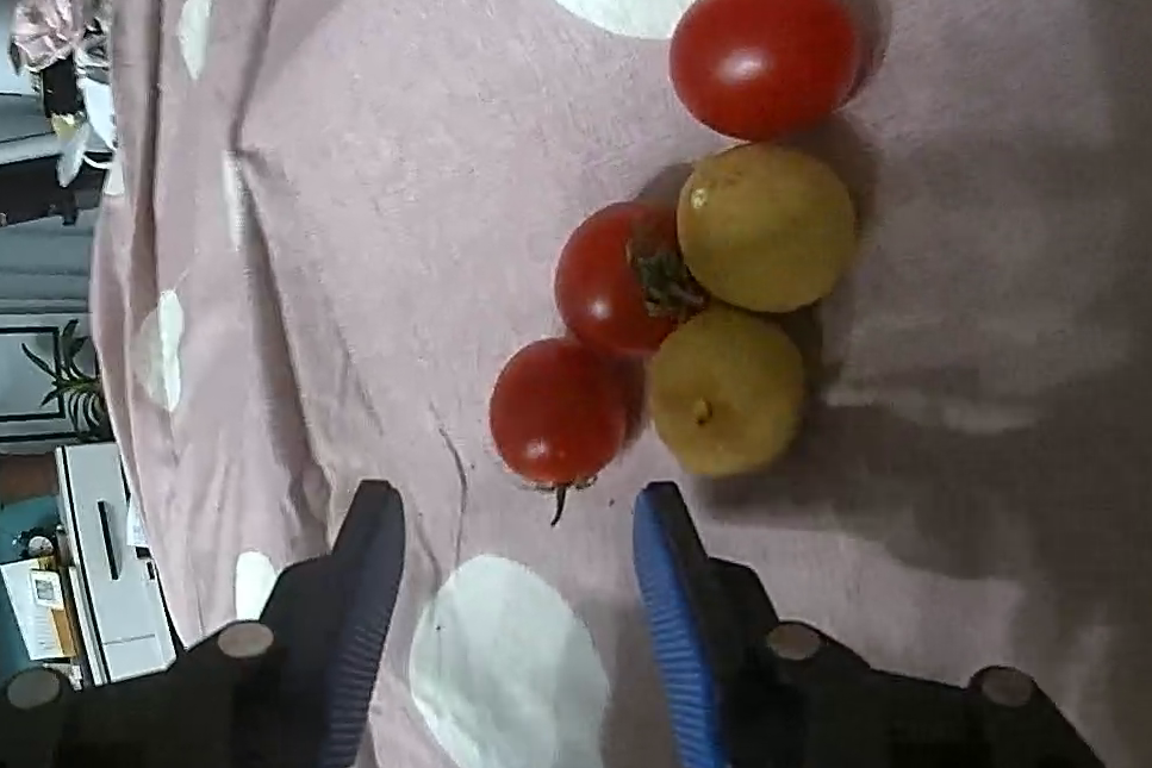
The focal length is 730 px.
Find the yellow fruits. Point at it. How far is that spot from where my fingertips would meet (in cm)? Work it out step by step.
Where the fingertips would meet: at (531, 516), depth ≈ 12.9 cm
Yellow fruits: at (766, 225), depth ≈ 9.6 cm
Ahead = object depth - fingertip depth = 9.6 - 12.9 = -3.3 cm
Right of the fingertips ≈ 3.2 cm
Down from the fingertips ≈ -4.9 cm
Distance = √(ahead² + right² + down²) = √((-3.3)² + 3.2² + (-4.9)²) = 6.7 cm
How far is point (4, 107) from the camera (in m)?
1.139
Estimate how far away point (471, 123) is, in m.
0.164
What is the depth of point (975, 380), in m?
0.090
